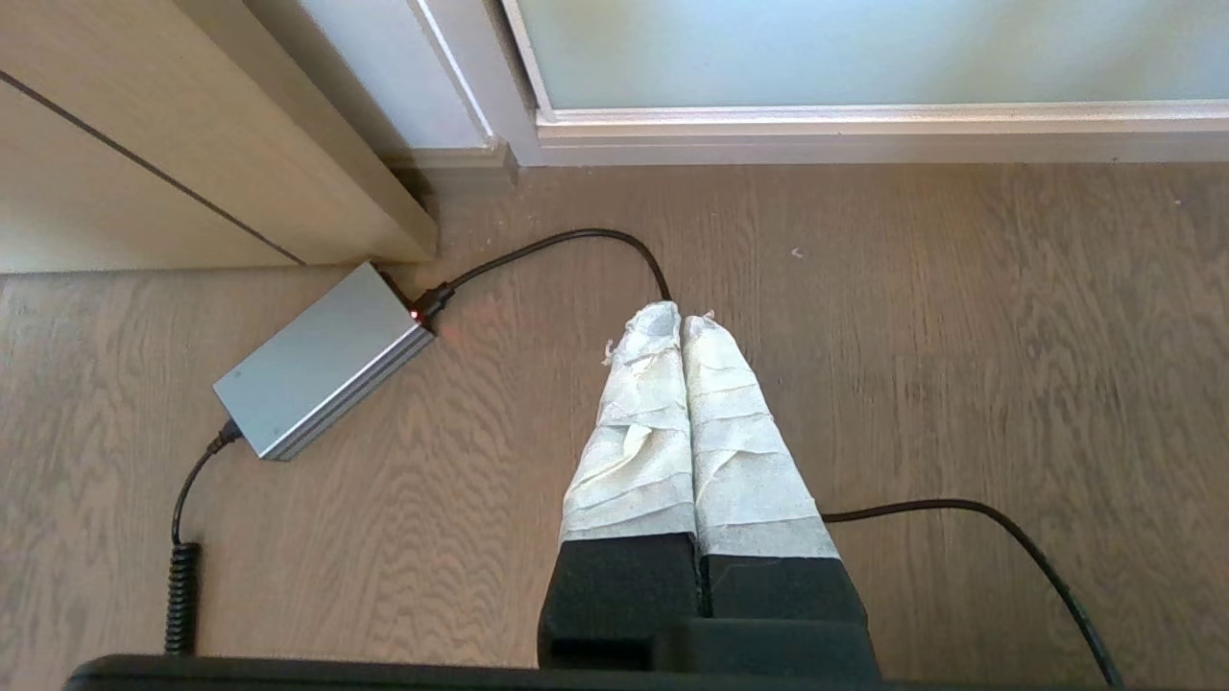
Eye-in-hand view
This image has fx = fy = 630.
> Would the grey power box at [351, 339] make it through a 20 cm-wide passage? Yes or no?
yes
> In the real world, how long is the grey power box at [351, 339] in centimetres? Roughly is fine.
22 cm
